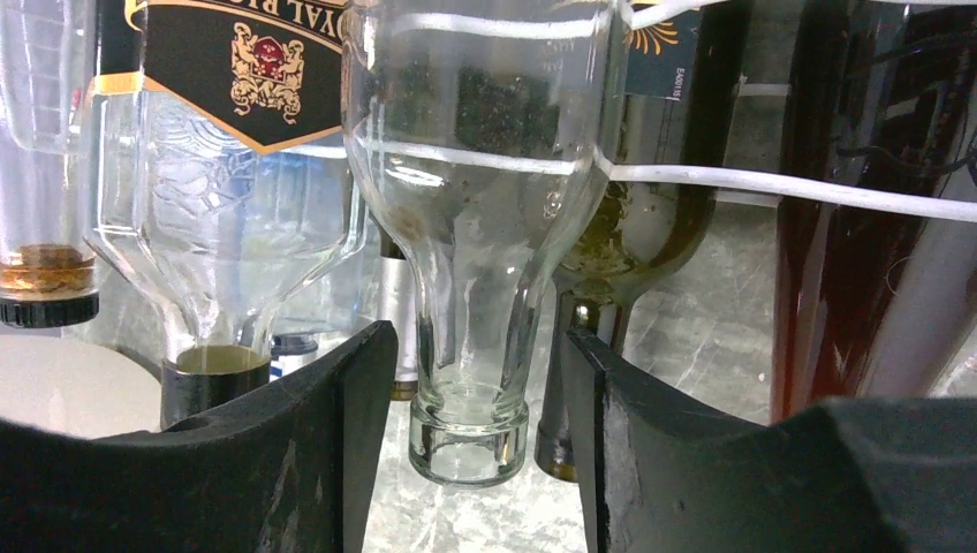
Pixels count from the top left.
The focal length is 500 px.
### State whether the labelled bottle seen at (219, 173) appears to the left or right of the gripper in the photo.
left

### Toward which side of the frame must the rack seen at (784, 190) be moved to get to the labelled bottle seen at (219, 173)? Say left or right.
left

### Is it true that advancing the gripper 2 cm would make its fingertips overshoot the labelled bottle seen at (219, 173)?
Yes.

